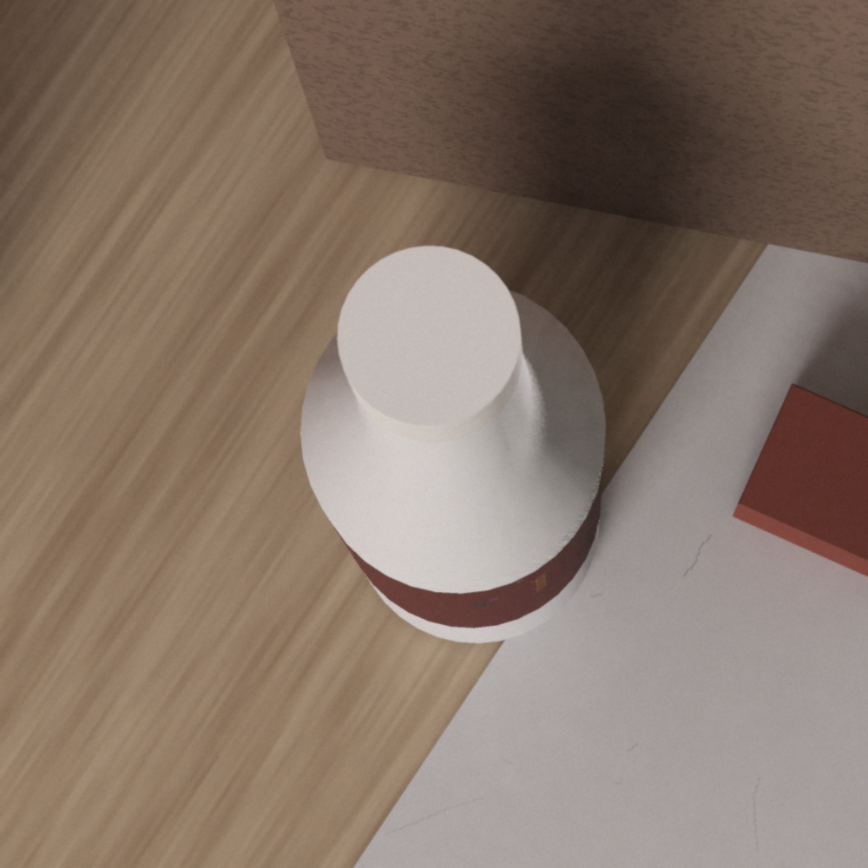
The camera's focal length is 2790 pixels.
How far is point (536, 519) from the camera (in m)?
0.531
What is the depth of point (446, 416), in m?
0.453
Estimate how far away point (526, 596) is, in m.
0.601
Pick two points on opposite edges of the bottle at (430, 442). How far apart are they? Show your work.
Actual span ≈ 5.9 cm
Opposite edges: (300, 433), (603, 455)
Span in pixels = √((603 − 300)² + (455 − 433)²) = 304 px
